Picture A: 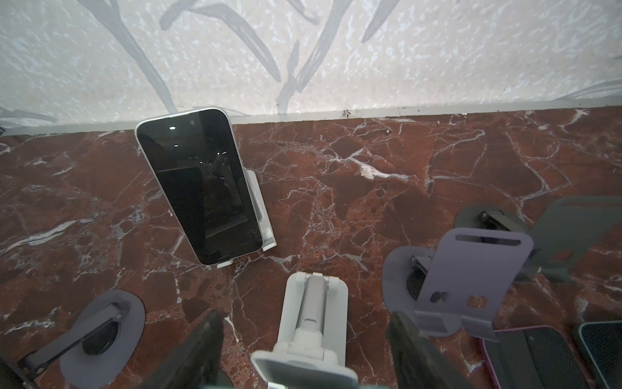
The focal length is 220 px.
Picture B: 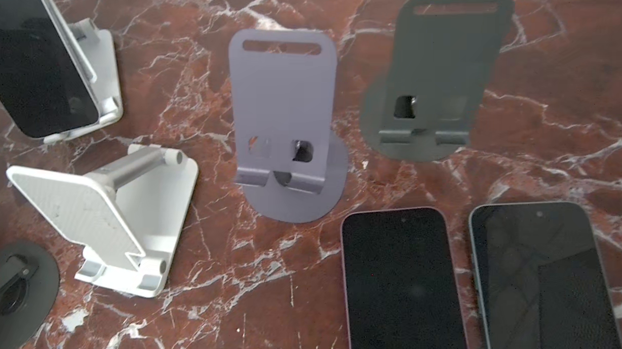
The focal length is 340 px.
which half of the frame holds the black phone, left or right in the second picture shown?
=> right
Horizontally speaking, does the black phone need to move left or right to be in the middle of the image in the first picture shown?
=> right
